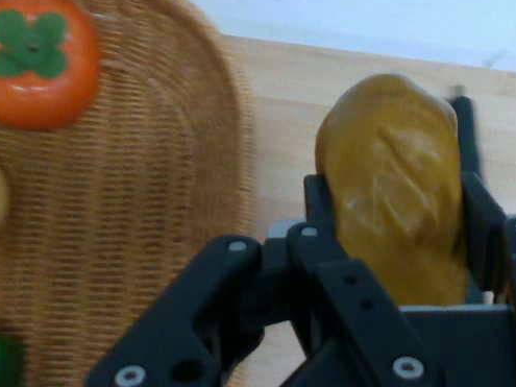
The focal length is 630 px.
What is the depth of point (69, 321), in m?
0.410
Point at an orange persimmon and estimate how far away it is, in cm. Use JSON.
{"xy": [29, 58], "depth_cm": 38.9}
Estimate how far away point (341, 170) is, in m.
0.184
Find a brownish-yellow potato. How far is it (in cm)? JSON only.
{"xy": [394, 189], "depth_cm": 17.5}
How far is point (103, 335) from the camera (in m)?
0.408
